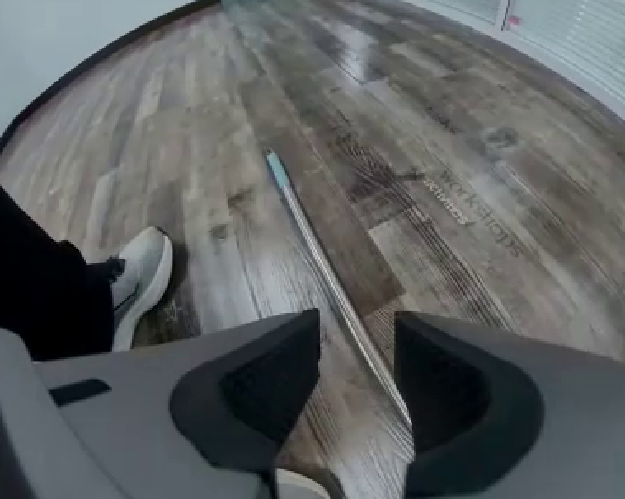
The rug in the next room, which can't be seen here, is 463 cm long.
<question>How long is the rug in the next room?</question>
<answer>463 cm</answer>
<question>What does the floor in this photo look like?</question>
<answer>It is covered in brown and grey planks that look like weathered wood.</answer>
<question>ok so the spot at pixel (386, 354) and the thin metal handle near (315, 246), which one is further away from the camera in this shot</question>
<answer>The thin metal handle near (315, 246)</answer>
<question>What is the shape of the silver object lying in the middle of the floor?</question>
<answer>A straight rod</answer>
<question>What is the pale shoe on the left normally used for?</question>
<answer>It is worn on a foot to protect it while walking.</answer>
